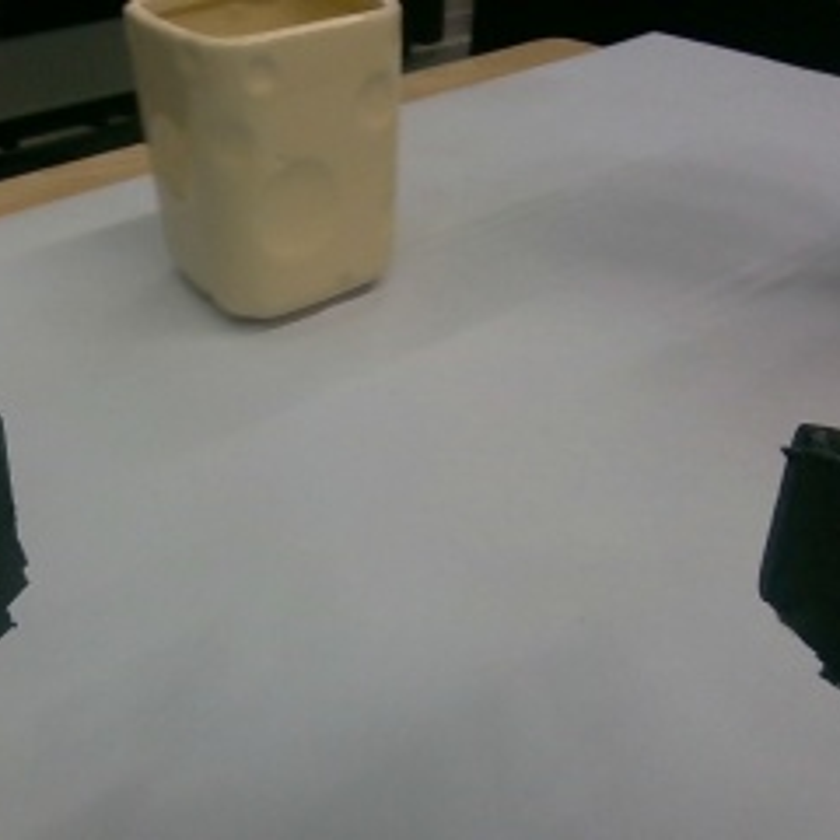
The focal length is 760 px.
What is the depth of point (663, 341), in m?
0.299
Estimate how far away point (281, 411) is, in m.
0.274
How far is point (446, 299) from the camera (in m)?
0.326
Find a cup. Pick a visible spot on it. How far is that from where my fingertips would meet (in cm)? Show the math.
Where the fingertips would meet: at (383, 471), depth ≈ 11.4 cm
Cup: at (264, 75), depth ≈ 24.6 cm
Forward = object depth − fingertip depth = 24.6 − 11.4 = 13.2 cm
Right of the fingertips ≈ -2.7 cm
Down from the fingertips ≈ -12.0 cm
Total distance = √(forward² + right² + down²) = √(13.2² + (-2.7)² + (-12.0)²) = 18.0 cm
